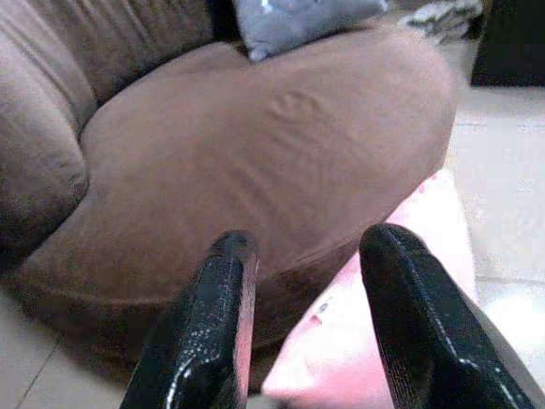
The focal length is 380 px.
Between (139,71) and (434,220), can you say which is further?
(139,71)

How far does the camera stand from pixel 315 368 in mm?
313

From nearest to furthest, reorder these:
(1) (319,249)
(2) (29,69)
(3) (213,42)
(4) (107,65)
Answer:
(1) (319,249) < (2) (29,69) < (4) (107,65) < (3) (213,42)

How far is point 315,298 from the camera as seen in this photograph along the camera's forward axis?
0.42m

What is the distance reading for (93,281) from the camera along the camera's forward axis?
37.9 centimetres

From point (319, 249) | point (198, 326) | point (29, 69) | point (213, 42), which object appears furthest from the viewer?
point (213, 42)

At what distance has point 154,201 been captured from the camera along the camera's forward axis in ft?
1.34

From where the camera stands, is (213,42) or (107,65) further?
(213,42)

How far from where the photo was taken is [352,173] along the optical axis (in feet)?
1.36

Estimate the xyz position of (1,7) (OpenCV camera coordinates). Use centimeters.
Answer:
(-32.7, -23.8, 46.5)

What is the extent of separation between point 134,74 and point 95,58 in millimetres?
77

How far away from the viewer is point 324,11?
614mm

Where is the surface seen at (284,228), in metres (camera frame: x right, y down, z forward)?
(0.012, 0.024, 0.379)

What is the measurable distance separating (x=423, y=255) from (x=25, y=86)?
1.472 feet

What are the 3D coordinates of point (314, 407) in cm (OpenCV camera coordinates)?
(3.6, 17.6, 32.6)

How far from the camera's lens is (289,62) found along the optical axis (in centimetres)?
58.9

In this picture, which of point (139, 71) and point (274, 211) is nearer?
point (274, 211)

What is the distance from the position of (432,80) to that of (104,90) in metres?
0.52

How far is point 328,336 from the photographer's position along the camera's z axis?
0.32 meters

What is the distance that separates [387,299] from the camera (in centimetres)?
8.2

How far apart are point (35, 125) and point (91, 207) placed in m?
0.10

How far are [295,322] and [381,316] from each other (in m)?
0.37

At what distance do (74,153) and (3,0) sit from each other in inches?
8.91
